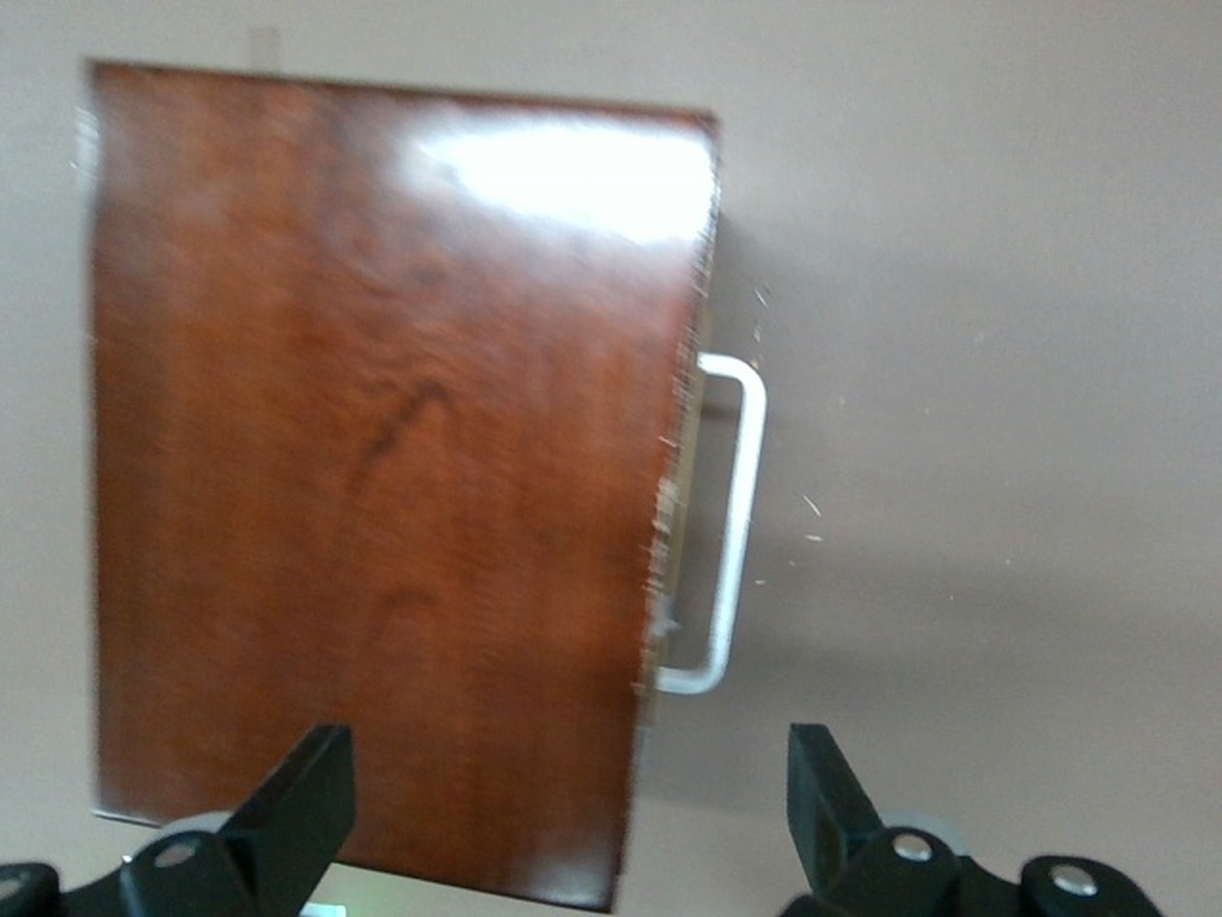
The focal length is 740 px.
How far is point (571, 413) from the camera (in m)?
0.298
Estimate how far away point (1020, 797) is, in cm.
51.6
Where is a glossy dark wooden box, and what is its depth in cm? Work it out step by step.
Location: (382, 497)
Edge pixels: (373, 869), (436, 92)
Size in the image = √((436 − 373)² + (869 − 92)²) = 780 px
True size ≈ 34.0 cm
Distance from the camera = focal length × true size / size in the image = 740 × 34.0 / 780 = 32.3 cm
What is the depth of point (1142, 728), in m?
0.499
